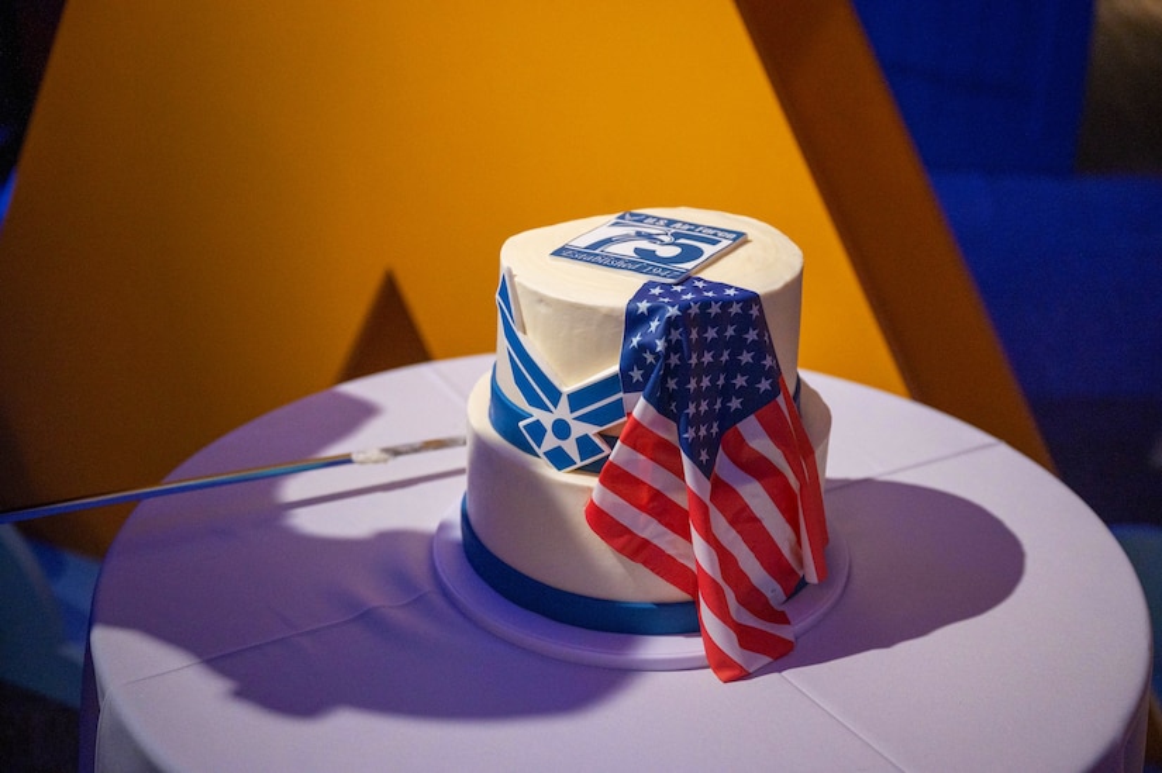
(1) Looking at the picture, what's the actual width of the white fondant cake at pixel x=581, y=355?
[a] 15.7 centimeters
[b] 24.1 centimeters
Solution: [b] 24.1 centimeters
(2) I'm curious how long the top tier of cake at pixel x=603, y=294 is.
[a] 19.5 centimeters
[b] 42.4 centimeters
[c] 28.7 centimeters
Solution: [a] 19.5 centimeters
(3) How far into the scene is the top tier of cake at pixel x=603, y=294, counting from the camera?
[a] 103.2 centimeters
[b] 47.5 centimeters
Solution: [a] 103.2 centimeters
